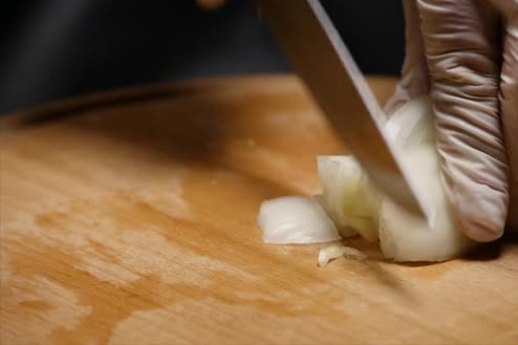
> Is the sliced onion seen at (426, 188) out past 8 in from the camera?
yes
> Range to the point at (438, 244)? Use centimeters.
46.2 cm
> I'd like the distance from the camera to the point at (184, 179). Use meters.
0.539 m
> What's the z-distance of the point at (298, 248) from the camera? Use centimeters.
48.0 cm
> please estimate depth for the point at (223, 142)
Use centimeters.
58.1 cm
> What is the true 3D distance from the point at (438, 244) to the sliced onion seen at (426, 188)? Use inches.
0.8 in
